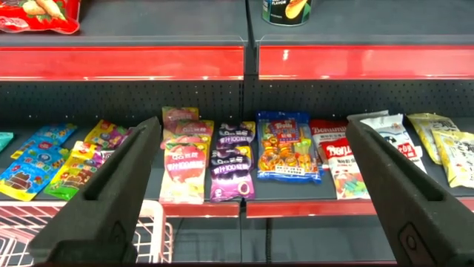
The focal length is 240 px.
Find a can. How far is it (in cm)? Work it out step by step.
Location: (285, 12)
Edge pixels: (263, 12), (309, 12)
Apparent span = 309 − 263 = 46 px
Actual span ≈ 6.1 cm
Distance from the camera = focal length × actual span ÷ apparent span = 240 × 6.1 ÷ 46 = 31.8 cm
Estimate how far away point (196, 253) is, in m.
0.877
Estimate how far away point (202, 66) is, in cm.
28.8
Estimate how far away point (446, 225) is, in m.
0.070
